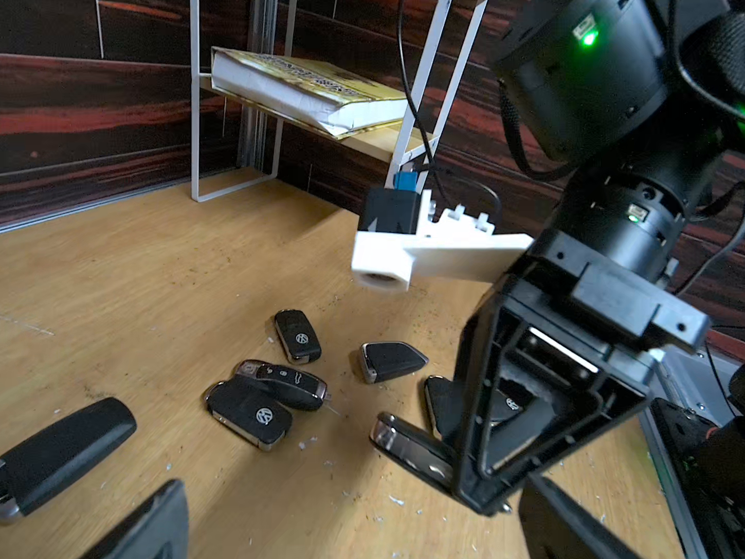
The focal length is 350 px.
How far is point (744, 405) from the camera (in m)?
0.309
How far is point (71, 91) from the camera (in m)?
0.416
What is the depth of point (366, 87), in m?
0.482
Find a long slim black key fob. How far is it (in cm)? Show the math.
Pixel: (58, 460)
Edge pixels: (38, 431), (74, 483)
Apparent size = sqrt((74 - 38)**2 + (483 - 431)**2) = 63 px
True size ~ 4.0 cm
Distance from the camera = focal length * true size / apparent size = 350 * 4.0 / 63 = 22.2 cm
